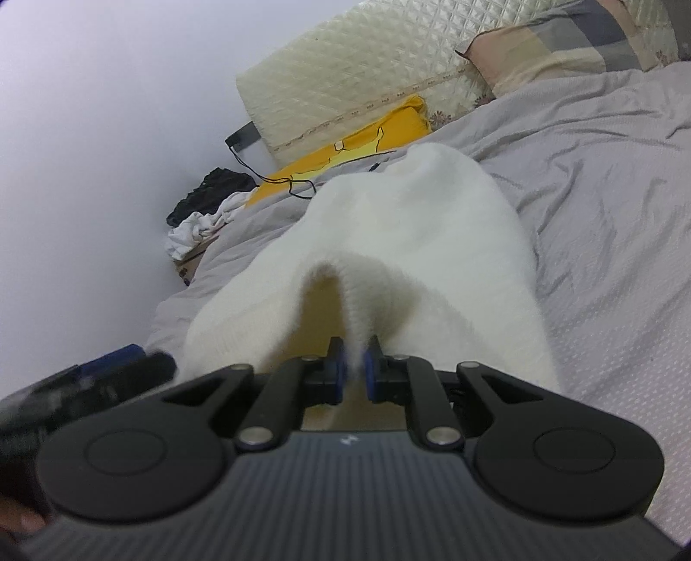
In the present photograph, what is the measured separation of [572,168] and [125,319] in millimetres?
1257

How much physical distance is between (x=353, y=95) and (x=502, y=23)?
58.0 centimetres

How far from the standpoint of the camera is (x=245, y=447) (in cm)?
5.1

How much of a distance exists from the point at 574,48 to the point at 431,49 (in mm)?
471

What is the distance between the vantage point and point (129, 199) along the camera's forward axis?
1.005 metres

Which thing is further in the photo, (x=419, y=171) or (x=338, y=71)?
(x=338, y=71)

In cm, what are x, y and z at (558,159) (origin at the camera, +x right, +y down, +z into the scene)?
(32.5, -16.7, 40.4)

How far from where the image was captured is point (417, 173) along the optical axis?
443 mm

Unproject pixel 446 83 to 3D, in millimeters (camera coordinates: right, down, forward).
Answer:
(316, -602, 897)

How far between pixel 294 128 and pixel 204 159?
528 mm

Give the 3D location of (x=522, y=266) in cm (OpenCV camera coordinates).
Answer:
(14.7, 0.0, 24.7)

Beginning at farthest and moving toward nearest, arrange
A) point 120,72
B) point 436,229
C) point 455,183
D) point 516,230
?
point 120,72, point 455,183, point 436,229, point 516,230

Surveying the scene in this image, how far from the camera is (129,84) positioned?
1.033 metres

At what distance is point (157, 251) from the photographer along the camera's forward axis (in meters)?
1.083

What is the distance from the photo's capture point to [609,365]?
15.7cm

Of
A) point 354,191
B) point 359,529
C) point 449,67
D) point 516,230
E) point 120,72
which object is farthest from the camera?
point 120,72

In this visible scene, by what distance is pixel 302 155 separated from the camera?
112.5cm

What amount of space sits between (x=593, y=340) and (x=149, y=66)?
1.742m

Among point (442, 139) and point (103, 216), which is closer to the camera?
point (442, 139)

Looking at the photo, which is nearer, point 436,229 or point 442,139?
point 436,229

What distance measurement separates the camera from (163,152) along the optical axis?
3.907ft

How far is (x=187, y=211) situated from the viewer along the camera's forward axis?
3.667ft

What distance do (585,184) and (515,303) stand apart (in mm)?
255
